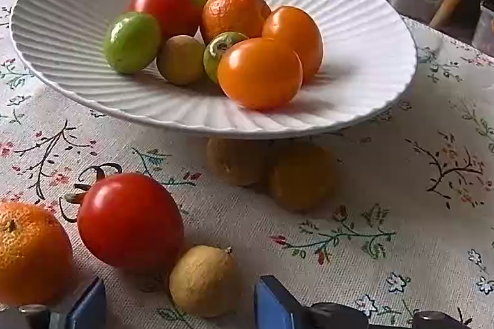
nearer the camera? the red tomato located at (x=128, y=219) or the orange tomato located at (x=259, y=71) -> The red tomato is closest.
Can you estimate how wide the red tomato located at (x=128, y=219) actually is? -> Somewhere near 3.6 cm.
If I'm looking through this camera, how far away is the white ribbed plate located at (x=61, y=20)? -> Maybe 23.7 cm.
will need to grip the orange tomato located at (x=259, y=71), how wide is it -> 3.5 cm, roughly.
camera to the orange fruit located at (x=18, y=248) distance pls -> 14.3 cm from the camera.
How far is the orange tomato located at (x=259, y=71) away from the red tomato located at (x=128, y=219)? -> I get 8.0 cm.
